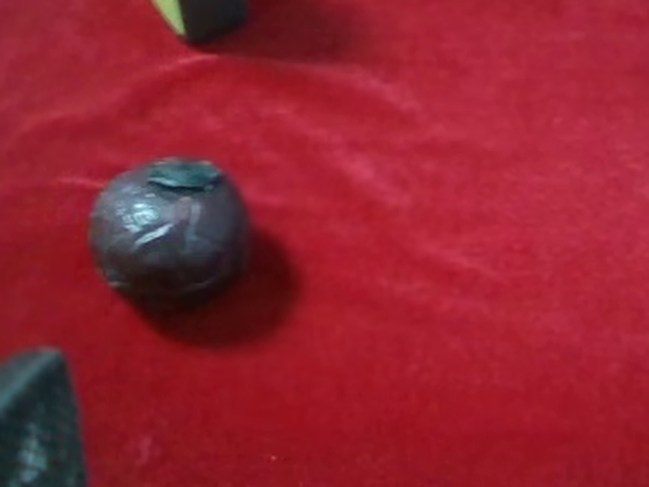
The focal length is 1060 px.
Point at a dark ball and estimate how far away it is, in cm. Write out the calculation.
Location: (171, 229)
Endpoints: (95, 259), (245, 209)
Size in pixels = √((245 − 95)² + (259 − 209)²) = 158 px
Actual size ≈ 5.6 cm
Distance = focal length × actual size / size in pixels = 1060 × 5.6 / 158 = 37.6 cm
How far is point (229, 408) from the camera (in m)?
0.392
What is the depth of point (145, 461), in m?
0.379
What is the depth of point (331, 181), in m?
0.462
